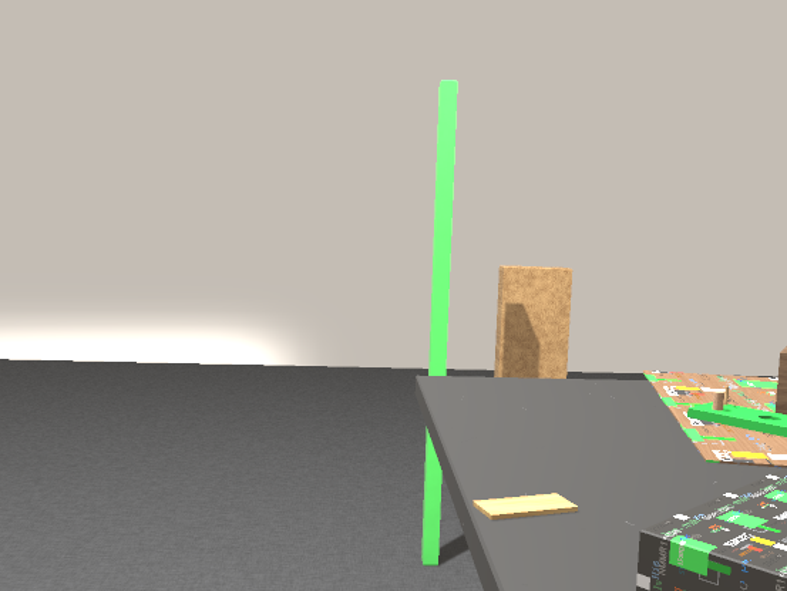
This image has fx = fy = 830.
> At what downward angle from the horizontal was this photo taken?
approximately 5 deg
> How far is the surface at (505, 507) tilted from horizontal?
approximately 2 deg
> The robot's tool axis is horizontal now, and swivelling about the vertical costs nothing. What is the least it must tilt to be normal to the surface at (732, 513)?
approximately 90 deg
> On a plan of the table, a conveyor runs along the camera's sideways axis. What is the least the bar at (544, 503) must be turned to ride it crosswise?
approximately 71 deg
